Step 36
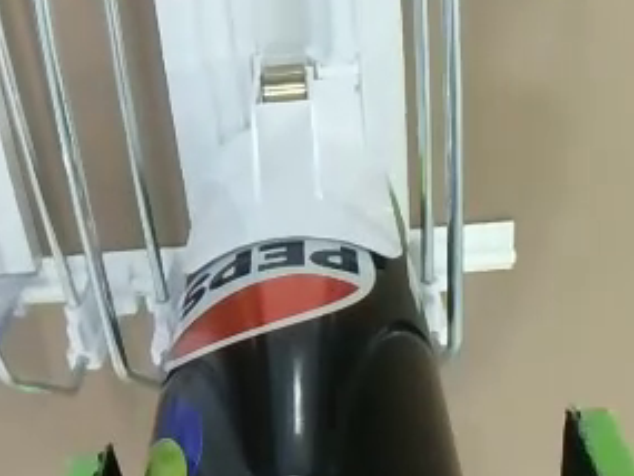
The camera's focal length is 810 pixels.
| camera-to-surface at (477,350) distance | 27.3 cm. |
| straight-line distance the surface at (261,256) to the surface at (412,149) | 9.2 cm. |
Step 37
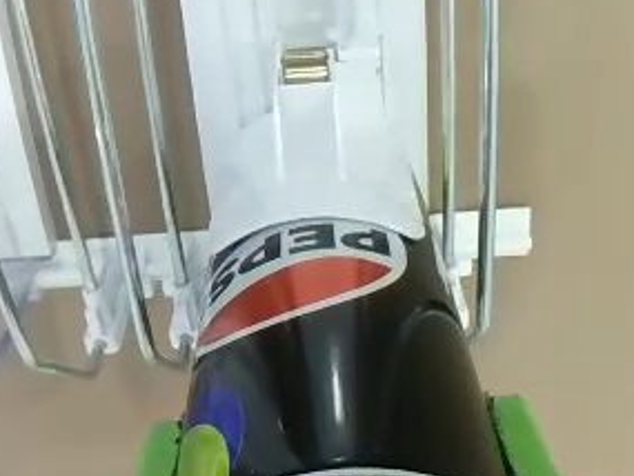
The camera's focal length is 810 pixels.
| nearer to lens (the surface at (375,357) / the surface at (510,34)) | The surface at (375,357). |
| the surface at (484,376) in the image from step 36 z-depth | 27.9 cm. |
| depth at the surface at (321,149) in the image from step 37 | 17.7 cm. |
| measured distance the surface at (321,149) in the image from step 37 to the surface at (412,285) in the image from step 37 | 4.6 cm. |
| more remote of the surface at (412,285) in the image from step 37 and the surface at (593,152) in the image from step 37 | The surface at (593,152) in the image from step 37. |
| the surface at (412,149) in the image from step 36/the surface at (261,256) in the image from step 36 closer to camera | The surface at (261,256) in the image from step 36. |
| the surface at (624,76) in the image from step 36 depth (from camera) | 22.4 cm. |
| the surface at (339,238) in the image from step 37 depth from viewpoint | 15.2 cm. |
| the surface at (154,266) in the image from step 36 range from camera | 24.3 cm. |
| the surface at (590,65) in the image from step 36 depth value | 22.2 cm. |
